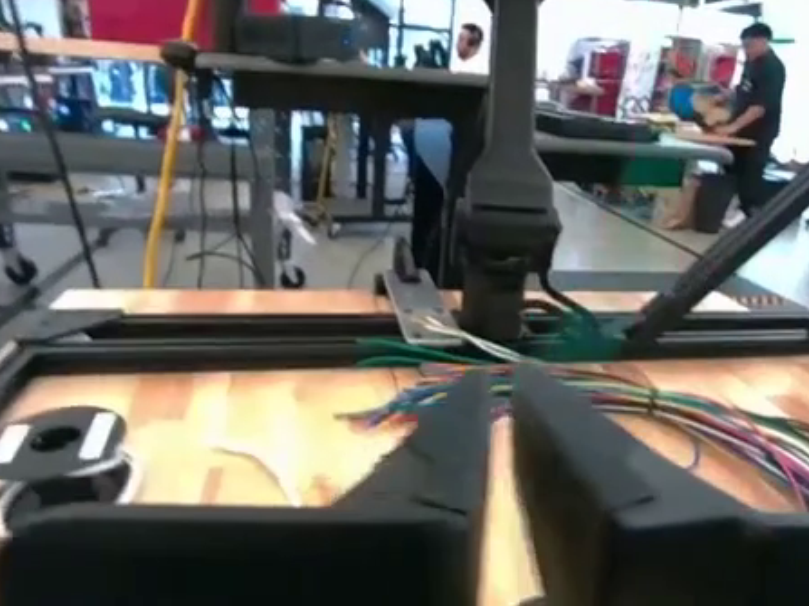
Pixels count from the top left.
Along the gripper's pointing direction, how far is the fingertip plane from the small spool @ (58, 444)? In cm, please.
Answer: 17.3 cm
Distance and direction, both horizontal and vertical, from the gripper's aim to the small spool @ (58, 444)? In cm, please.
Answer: Left: 22.6 cm / down: 13.3 cm
